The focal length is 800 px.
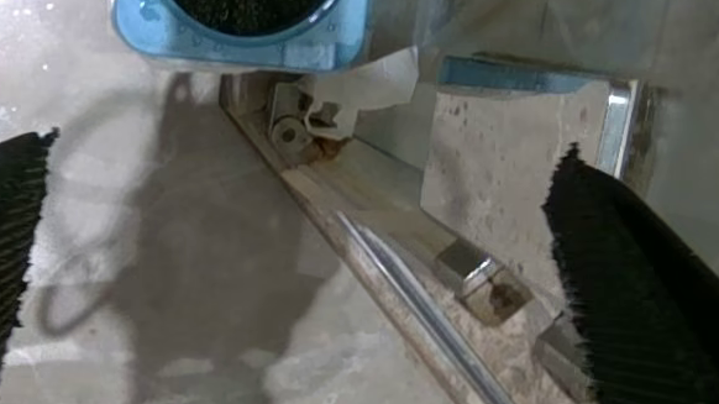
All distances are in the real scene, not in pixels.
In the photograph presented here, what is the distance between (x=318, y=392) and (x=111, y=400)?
145 mm

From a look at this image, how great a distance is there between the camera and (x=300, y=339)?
553mm

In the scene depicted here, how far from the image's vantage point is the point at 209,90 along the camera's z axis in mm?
499

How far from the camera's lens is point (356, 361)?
57.0cm

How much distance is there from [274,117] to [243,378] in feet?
0.639

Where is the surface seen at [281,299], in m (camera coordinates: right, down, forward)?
(-0.055, 0.067, 0.542)

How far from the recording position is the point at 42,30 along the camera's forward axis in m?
0.456

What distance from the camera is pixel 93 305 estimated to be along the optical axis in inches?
19.72

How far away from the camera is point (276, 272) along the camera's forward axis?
53.7cm

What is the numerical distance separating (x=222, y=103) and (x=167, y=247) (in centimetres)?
10.1

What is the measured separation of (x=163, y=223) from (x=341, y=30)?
9.00 inches

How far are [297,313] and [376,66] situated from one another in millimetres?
261

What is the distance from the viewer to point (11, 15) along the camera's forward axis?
448 mm

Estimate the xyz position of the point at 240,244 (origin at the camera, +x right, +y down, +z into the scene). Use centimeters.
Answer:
(-8.1, 2.8, 52.6)

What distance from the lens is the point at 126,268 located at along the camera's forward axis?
50.4 centimetres

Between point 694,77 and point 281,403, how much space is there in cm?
35.0

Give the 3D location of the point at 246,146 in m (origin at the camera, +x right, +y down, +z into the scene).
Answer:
(-0.075, -0.037, 0.516)

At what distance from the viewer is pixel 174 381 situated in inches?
20.79
